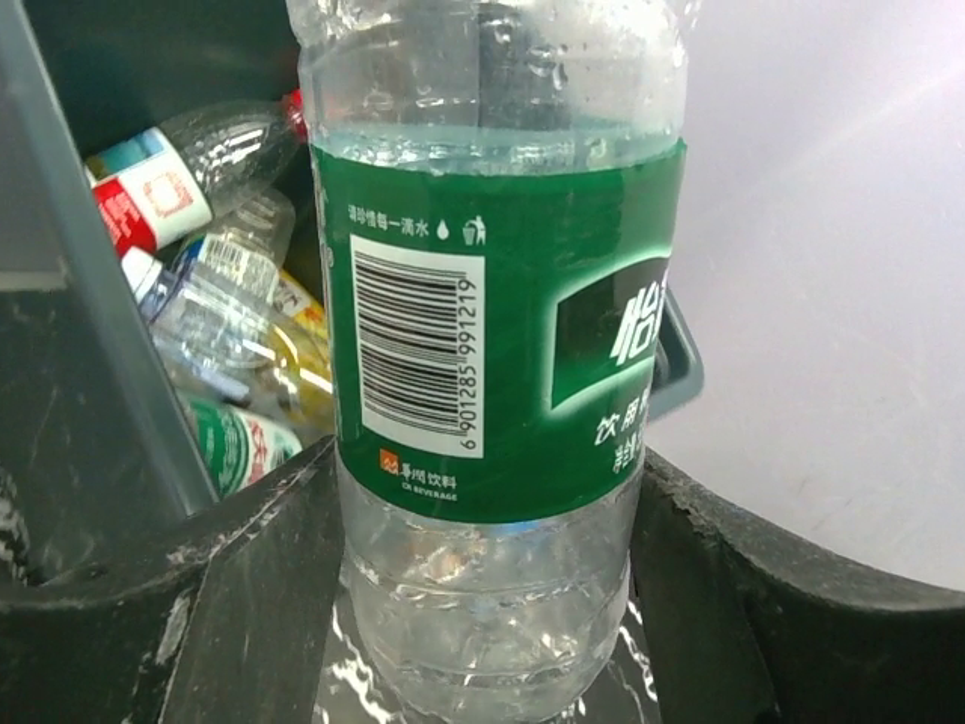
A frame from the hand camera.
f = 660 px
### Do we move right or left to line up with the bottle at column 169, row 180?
From what I can see, left.

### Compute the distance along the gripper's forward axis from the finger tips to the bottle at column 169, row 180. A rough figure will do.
The bottle at column 169, row 180: 24 centimeters.

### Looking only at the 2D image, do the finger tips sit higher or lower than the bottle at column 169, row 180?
In the 2D image, the finger tips appear lower than the bottle at column 169, row 180.

